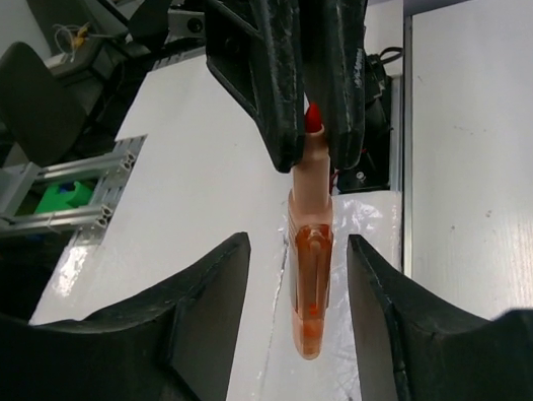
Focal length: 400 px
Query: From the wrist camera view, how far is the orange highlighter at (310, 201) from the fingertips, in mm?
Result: Approx. 42mm.
